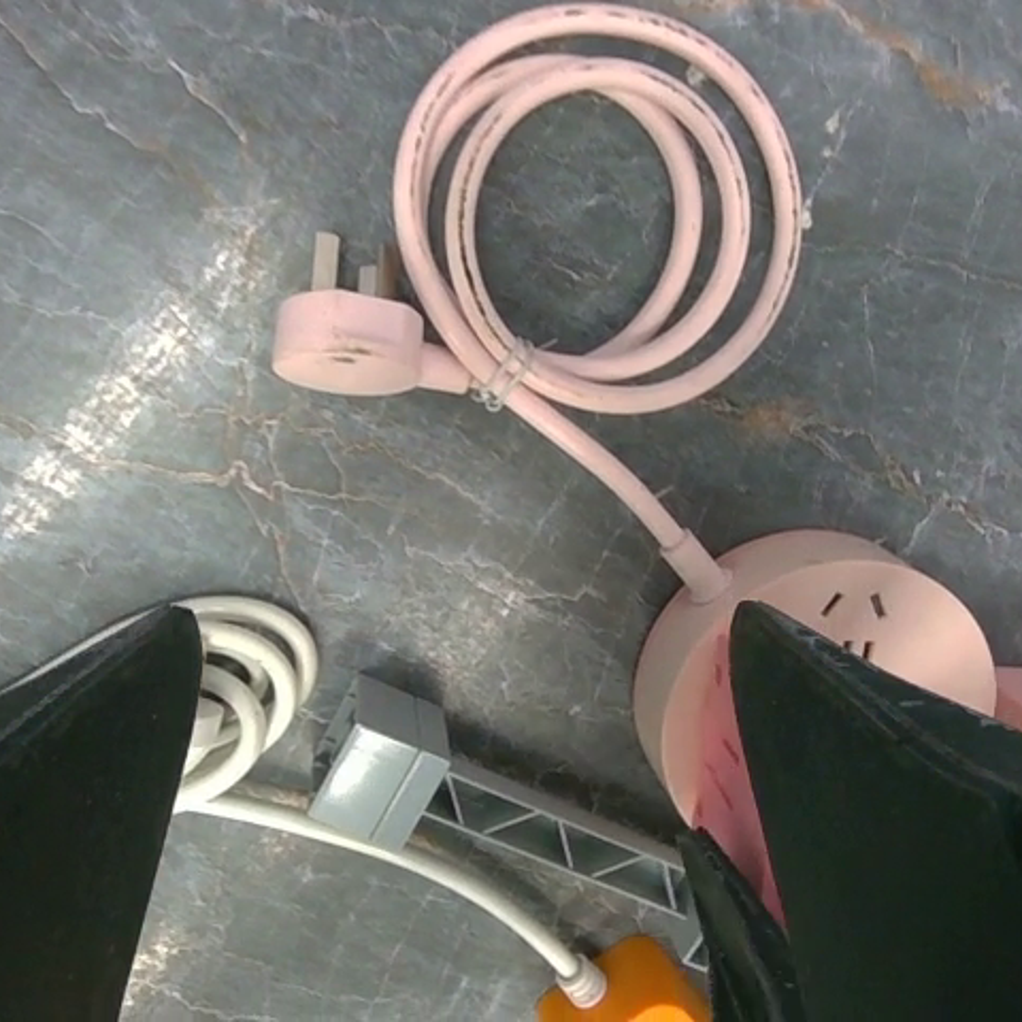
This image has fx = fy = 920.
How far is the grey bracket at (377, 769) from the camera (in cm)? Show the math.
Real span ≈ 4.2 cm
Edge pixels: (346, 833), (414, 696)
Apparent span = √((414 − 346)² + (833 − 696)²) = 153 px
Depth = focal length × real span ÷ apparent span = 920 × 4.2 ÷ 153 = 25.3 cm
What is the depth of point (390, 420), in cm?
25.5
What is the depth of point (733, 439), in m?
0.266
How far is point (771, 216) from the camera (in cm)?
25.1
